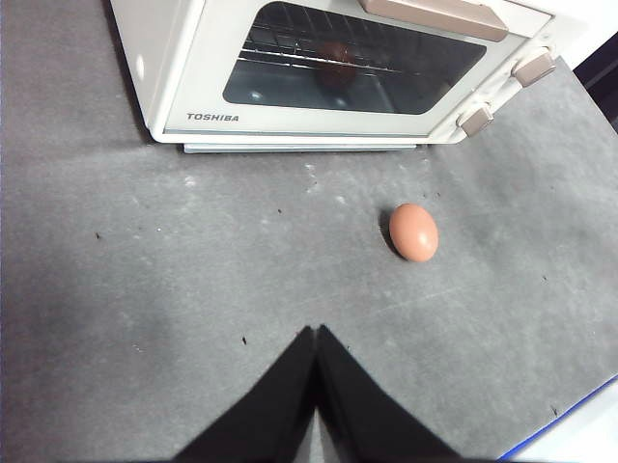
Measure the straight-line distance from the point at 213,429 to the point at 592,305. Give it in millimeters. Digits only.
602
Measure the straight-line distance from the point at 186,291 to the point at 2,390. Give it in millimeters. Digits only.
117
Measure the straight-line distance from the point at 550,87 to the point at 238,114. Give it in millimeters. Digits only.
748
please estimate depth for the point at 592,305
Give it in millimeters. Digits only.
552
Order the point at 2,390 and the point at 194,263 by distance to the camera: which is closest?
point at 2,390
